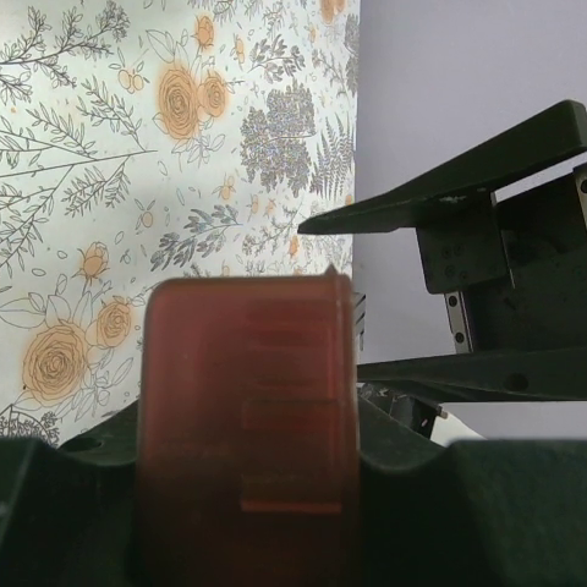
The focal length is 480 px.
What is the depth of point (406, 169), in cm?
63.6
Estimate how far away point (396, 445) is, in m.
0.073
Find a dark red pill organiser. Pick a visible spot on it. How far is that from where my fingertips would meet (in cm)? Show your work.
Where the fingertips would meet: pixel (258, 356), depth ≈ 14.9 cm
Dark red pill organiser: pixel (250, 461), depth ≈ 6.8 cm
Forward = object depth - fingertip depth = 6.8 - 14.9 = -8.1 cm
Right of the fingertips ≈ 0.0 cm
Down from the fingertips ≈ 0.5 cm
Total distance = sqrt(forward^2 + right^2 + down^2) = sqrt((-8.1)^2 + 0.0^2 + 0.5^2) = 8.1 cm
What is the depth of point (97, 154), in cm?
24.5
